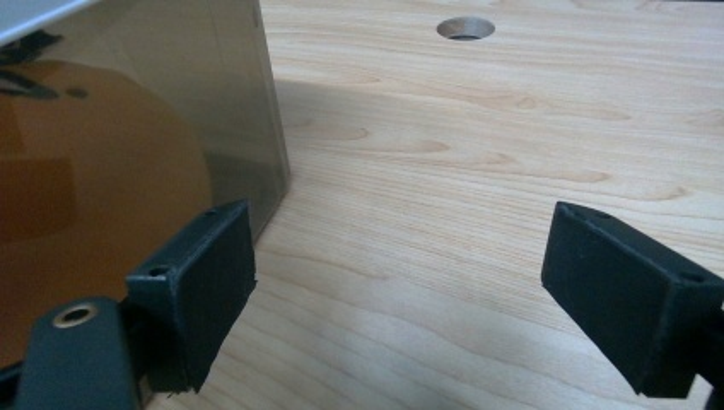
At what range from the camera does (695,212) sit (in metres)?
0.17

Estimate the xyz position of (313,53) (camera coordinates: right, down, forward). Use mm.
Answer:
(-41, -130, 318)

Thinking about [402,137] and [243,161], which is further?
[402,137]

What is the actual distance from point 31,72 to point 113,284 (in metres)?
0.06

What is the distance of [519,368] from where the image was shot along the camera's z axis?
133 mm

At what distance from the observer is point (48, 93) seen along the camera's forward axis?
3.64 inches

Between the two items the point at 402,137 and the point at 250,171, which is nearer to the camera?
the point at 250,171

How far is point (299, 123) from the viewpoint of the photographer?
9.81 inches

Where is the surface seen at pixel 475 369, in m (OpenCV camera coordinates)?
(0.041, 0.060, 0.134)

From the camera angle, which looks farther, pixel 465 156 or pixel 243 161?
pixel 465 156

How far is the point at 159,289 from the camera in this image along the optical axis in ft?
0.20

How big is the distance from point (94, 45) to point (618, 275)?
5.43 inches

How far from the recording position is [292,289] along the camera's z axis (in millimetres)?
163

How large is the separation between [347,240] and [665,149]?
0.18 meters

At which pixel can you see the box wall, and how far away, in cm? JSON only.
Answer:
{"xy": [128, 144], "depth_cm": 11.4}

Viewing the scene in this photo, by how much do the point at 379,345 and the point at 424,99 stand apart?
172 millimetres

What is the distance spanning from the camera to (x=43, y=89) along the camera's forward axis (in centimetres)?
9.1

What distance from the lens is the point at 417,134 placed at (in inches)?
9.05
